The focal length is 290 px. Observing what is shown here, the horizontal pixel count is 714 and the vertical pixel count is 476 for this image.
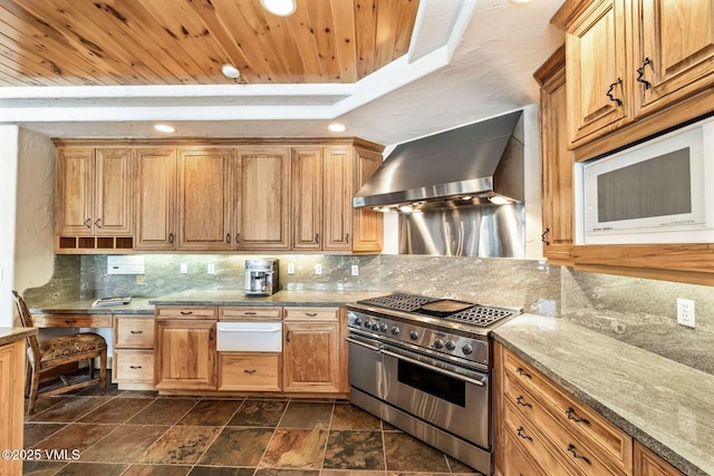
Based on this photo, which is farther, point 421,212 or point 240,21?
point 421,212

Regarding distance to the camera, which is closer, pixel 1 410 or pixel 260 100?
pixel 1 410

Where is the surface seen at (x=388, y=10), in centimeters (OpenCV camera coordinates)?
(16, -117, 151)

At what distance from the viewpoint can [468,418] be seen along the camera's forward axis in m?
1.89

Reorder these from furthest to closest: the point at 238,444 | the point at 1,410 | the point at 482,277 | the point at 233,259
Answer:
the point at 233,259 → the point at 482,277 → the point at 238,444 → the point at 1,410

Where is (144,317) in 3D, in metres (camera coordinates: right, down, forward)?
(-2.02, 0.75, 2.78)

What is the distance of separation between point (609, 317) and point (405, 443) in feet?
5.17

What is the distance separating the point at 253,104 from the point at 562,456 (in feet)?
9.51

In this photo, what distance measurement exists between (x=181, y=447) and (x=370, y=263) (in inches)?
85.0

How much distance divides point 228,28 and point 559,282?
8.68 feet

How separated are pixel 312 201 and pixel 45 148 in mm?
2715

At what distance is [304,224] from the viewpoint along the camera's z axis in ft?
9.71

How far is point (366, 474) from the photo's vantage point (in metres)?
1.83

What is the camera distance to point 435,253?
2.83 m

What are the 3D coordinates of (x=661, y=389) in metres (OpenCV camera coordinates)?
(1.13, 0.56, 1.09)

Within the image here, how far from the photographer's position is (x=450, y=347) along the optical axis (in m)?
1.96

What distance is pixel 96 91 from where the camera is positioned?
7.61 ft

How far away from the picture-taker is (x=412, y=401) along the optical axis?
2193 mm

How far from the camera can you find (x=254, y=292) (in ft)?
9.61

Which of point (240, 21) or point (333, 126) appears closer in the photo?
point (240, 21)

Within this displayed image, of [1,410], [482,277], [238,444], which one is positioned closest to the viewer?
[1,410]

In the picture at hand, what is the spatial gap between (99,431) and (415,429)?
7.85 feet

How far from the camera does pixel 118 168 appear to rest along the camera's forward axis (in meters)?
3.01
